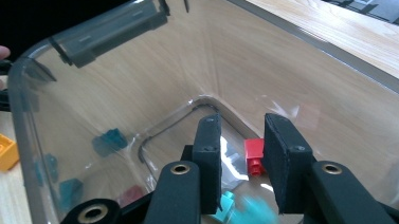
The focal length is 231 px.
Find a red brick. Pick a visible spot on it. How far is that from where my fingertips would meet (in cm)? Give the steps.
Where the fingertips would meet: pixel (241, 136), depth: about 11.2 cm
Red brick: pixel (254, 154), depth: about 19.7 cm
Forward = object depth - fingertip depth = 19.7 - 11.2 = 8.5 cm
Right of the fingertips: about 1.8 cm
Down from the fingertips: about 2.2 cm
Straight-line distance = sqrt(forward^2 + right^2 + down^2) = sqrt(8.5^2 + 1.8^2 + 2.2^2) = 9.0 cm
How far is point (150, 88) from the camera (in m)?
0.248
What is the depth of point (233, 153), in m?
0.236
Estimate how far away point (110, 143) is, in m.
0.235
